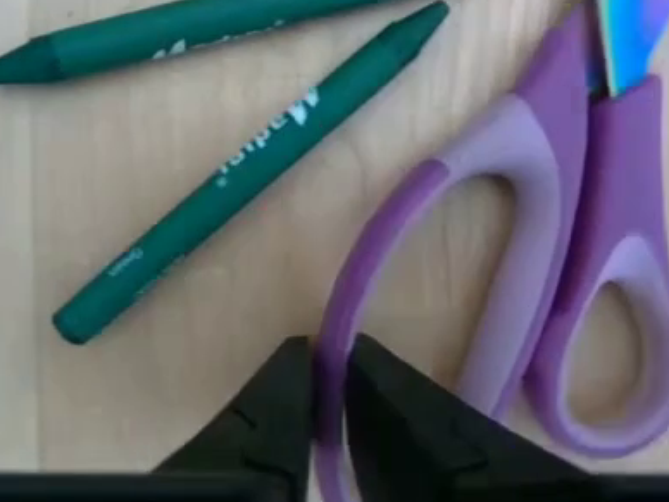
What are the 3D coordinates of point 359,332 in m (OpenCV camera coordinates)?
(0.004, 0.015, 0.106)

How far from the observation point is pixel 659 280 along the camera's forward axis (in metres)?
0.115

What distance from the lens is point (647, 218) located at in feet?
0.371

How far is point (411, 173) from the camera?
10.2 centimetres

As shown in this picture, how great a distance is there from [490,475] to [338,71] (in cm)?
6.7

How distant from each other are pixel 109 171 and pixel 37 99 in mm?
16

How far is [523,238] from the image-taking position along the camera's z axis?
4.20 inches

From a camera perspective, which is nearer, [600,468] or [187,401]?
[187,401]

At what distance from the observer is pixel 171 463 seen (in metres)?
0.058

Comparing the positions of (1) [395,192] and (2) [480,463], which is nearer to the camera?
(2) [480,463]

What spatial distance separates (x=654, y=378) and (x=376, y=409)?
2.75 inches

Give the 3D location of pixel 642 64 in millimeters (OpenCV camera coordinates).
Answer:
(55, -34, 108)

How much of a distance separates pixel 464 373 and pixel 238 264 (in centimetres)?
4.8

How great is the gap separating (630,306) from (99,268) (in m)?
0.103

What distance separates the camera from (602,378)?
0.391 ft

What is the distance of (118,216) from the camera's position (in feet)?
0.304

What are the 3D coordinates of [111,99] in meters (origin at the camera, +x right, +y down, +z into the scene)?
(-0.037, -0.025, 0.090)

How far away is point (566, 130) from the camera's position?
0.105 metres

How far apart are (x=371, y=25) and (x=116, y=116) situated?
4.6 centimetres

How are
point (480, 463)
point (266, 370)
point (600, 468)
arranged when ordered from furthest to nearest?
point (600, 468), point (266, 370), point (480, 463)

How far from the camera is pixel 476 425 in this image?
0.070 meters

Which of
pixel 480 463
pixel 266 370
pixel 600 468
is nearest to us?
pixel 480 463

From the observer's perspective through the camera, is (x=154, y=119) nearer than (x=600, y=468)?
Yes
